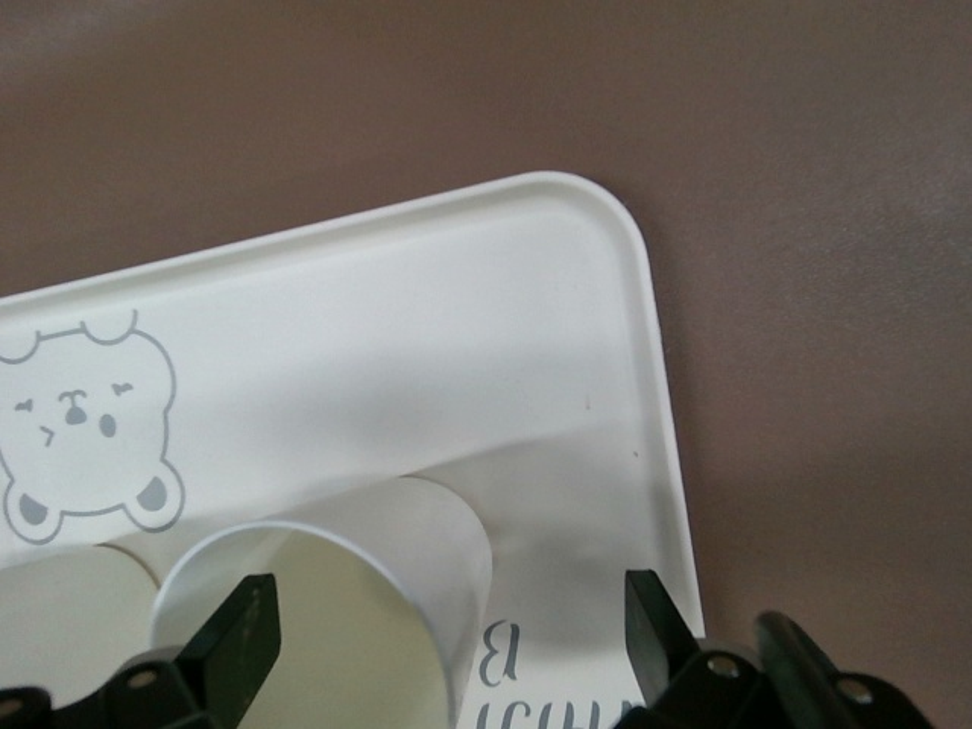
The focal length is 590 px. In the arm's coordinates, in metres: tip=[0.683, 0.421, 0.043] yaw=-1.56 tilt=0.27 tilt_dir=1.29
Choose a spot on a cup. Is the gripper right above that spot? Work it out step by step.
Cup: at (383, 565)
Spot straight below the gripper: (457, 571)
Gap right in the image ≈ -0.004 m
Gap up in the image ≈ 0.018 m
Image right, in the arm's axes = (cos(yaw), sin(yaw)) = (cos(-1.56), sin(-1.56)) = (0.011, -1.000)
Image up, in the arm's axes = (-sin(yaw), cos(yaw)) = (1.000, 0.011)
Move = gap right × image right + gap up × image up = -0.004 × (0.011, -1.000) + 0.018 × (1.000, 0.011) = (0.018, 0.004) m
New position = tip + move = (0.683, 0.421) + (0.018, 0.004) = (0.701, 0.425) m
Distance to move = √(0.018² + 0.004²) = 0.018 m
Lined up (within 0.02 m)? 0.018 < 0.02, so yes
